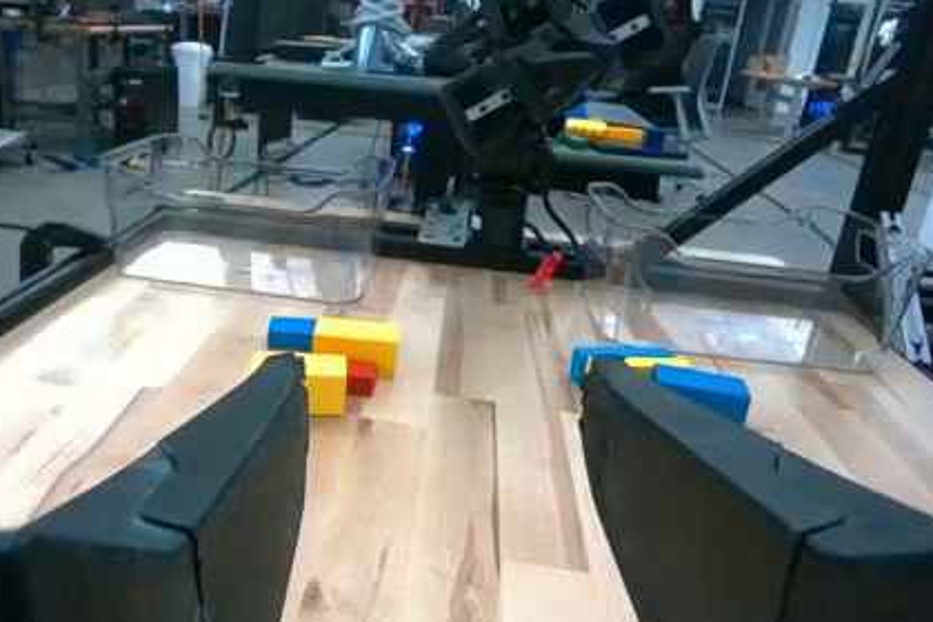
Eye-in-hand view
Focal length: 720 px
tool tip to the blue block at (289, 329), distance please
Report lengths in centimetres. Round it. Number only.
45
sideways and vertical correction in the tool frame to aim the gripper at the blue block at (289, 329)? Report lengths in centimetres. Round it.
8 left, 18 down
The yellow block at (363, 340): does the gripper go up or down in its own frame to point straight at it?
down
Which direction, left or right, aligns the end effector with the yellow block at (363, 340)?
left
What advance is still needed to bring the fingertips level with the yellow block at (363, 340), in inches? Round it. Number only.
14
